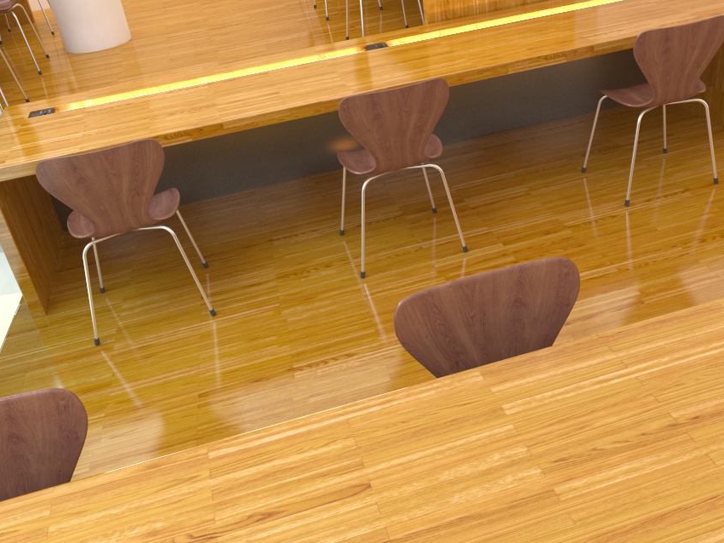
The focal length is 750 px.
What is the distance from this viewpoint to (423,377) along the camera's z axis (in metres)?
2.30

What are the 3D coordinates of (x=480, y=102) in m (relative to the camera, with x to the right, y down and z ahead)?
(0.59, -0.84, 3.70)

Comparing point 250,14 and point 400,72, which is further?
point 250,14

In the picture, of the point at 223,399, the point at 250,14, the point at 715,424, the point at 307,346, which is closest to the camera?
the point at 715,424

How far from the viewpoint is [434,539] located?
108cm

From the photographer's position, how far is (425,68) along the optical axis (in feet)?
9.56

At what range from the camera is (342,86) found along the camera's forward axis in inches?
113

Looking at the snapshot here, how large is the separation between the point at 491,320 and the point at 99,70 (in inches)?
144

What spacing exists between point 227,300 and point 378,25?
7.79 feet

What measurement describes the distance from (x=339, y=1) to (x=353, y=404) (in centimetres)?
441

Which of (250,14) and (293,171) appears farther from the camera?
(250,14)

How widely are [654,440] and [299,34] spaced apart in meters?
3.88

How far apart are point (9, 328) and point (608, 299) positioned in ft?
7.10

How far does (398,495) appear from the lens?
115cm

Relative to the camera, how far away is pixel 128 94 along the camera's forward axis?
3.17 meters

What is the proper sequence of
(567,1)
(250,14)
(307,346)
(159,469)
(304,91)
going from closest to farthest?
(159,469), (307,346), (304,91), (567,1), (250,14)

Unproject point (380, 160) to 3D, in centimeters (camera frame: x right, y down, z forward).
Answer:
(7, -39, 264)

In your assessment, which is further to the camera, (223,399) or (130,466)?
(223,399)

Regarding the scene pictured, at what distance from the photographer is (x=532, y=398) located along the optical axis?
4.23 feet

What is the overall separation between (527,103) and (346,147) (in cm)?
95

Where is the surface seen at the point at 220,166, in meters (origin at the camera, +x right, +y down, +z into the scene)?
(-0.66, -0.49, 3.54)

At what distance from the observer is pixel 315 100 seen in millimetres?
2768

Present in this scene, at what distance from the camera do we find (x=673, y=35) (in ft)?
8.80
